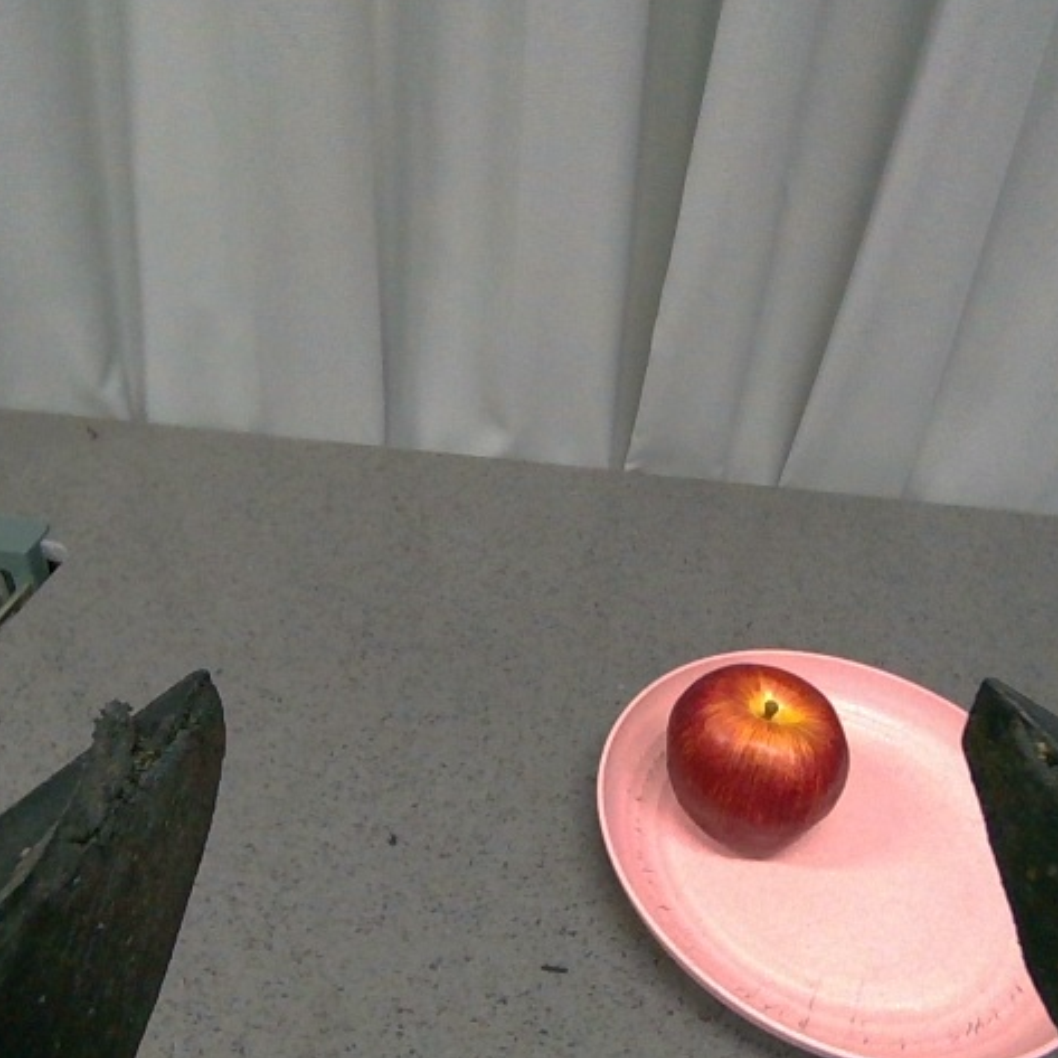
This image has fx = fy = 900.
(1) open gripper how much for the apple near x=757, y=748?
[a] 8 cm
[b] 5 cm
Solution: [a]
